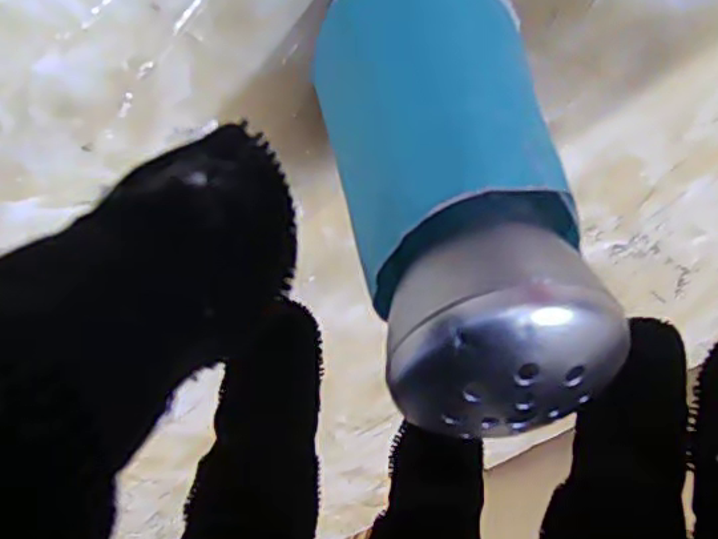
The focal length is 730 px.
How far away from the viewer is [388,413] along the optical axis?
12.20 inches

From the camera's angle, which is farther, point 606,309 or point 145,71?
point 145,71

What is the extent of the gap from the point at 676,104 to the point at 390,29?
9.7 cm

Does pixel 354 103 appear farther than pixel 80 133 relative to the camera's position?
No

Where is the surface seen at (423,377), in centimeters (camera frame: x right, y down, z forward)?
(1.0, 1.6, 10.9)

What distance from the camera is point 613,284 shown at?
26.0cm

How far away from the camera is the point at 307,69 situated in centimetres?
16.8

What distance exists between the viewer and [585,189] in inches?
8.50

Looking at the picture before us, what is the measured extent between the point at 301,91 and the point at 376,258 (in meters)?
0.07

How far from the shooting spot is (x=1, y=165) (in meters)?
0.17

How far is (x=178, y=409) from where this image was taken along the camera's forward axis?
0.28m

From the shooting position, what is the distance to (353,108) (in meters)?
0.14

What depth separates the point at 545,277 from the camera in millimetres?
104

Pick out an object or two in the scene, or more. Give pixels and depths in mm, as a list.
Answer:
- perforated silver cap [508, 325]: 103 mm

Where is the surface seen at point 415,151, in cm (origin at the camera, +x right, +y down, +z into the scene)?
(0.9, -1.9, 12.1)

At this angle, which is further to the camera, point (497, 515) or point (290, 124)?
point (497, 515)

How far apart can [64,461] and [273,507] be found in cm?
6.5

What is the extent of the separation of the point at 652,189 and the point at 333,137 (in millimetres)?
122
